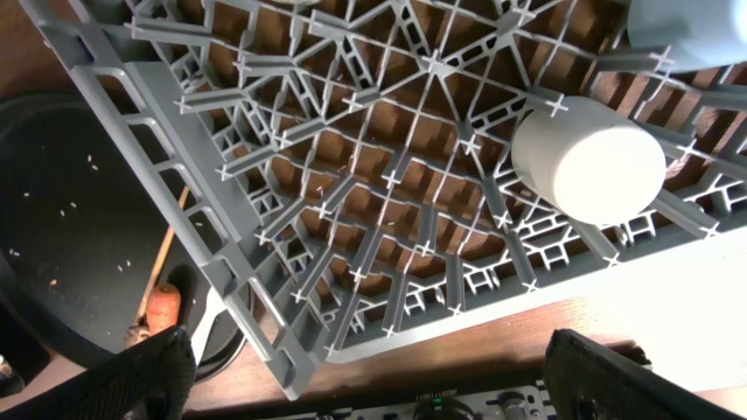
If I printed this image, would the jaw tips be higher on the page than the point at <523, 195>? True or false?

false

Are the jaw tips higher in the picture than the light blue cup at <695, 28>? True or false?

false

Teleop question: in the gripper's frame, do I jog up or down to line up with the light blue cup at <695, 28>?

up

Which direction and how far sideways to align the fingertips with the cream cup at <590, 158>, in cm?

right 11.8cm

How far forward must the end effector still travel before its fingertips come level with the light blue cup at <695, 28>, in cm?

14.7cm

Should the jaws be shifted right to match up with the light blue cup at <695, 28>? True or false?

true

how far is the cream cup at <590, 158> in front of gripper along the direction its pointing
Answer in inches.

5.0in

